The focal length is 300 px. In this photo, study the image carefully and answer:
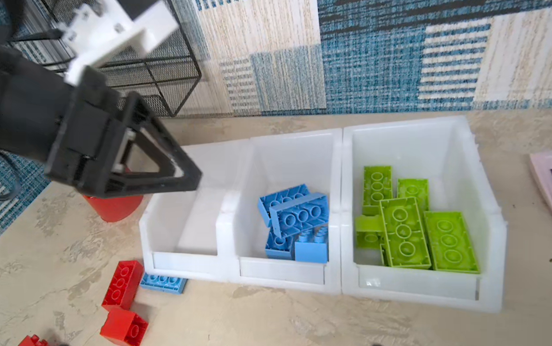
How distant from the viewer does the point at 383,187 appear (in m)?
0.390

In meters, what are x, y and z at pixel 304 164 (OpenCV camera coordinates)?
(0.035, -0.009, 0.428)

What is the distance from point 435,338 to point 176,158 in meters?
0.273

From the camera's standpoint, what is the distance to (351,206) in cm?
30.9

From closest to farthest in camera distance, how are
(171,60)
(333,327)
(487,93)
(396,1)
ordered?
(333,327), (396,1), (487,93), (171,60)

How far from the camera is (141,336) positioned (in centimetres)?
33.1

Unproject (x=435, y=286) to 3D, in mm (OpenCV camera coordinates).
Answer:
(135, 93, 284)

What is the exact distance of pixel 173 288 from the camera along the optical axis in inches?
14.27

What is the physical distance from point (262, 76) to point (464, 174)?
37.2 cm

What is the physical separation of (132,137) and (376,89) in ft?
1.433

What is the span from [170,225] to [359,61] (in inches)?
14.97

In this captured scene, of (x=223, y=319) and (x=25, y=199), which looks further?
(x=25, y=199)

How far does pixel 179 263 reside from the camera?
0.349m

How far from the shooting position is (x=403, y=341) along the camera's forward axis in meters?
0.292

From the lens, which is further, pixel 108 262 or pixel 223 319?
pixel 108 262

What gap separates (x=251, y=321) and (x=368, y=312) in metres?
0.120

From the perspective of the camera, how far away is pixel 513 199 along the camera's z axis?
37.5 centimetres

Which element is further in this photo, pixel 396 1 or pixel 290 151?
pixel 396 1

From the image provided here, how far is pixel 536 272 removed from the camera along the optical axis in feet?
1.046

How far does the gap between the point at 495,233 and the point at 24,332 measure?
570 millimetres

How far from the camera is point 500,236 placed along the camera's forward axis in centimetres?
26.9

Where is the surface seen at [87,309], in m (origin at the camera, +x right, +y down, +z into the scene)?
(-0.267, 0.181, 0.373)

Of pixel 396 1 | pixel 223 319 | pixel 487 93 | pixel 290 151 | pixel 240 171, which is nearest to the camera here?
pixel 223 319
